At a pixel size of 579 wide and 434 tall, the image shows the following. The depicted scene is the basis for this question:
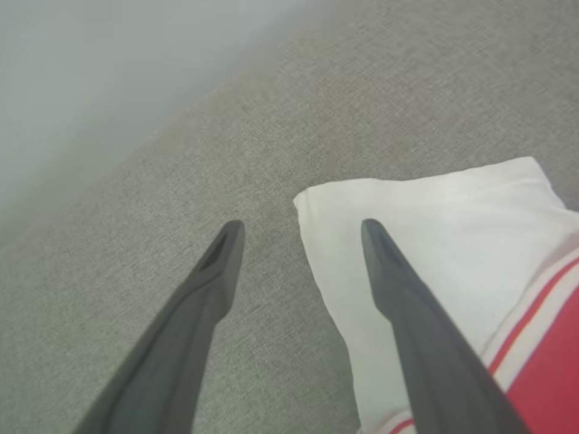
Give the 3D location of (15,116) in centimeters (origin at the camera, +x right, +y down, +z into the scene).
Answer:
(-25.5, -9.4, 28.1)

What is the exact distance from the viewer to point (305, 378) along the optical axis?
15.5 centimetres

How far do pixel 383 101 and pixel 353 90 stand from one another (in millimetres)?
23

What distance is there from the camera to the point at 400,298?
7.4 cm

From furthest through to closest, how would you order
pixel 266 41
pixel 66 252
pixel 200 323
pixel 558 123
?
1. pixel 266 41
2. pixel 66 252
3. pixel 558 123
4. pixel 200 323

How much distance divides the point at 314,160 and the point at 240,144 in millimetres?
55

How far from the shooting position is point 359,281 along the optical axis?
0.16m

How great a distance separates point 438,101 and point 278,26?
252 millimetres

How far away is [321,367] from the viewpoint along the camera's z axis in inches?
6.07

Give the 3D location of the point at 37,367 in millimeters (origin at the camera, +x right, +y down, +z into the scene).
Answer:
(-161, 96, 196)

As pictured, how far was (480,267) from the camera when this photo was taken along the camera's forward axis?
14.5 cm

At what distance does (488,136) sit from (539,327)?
108mm

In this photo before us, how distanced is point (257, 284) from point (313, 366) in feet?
0.17

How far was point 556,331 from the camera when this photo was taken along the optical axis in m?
0.13

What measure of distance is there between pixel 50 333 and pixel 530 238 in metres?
0.29

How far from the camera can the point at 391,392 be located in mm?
142

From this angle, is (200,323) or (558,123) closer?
(200,323)

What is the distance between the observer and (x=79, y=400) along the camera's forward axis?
0.597ft

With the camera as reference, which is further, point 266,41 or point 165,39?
point 266,41

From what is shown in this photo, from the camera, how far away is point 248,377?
162 mm

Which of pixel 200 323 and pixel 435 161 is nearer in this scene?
pixel 200 323

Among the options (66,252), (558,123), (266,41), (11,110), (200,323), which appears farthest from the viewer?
(266,41)

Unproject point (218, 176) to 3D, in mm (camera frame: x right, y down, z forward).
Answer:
(-48, -27, 203)
